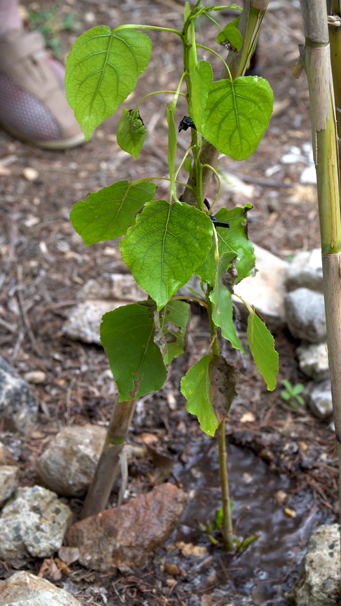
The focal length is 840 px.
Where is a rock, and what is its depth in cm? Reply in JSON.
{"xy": [128, 530], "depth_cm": 85.1}
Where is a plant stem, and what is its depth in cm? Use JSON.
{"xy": [221, 450], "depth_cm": 80.5}
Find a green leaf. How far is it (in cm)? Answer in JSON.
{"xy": [103, 71], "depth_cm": 63.9}
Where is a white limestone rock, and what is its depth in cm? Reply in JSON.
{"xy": [265, 288], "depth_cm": 115.3}
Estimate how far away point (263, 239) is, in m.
1.317
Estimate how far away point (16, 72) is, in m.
1.486
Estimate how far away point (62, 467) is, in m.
0.900
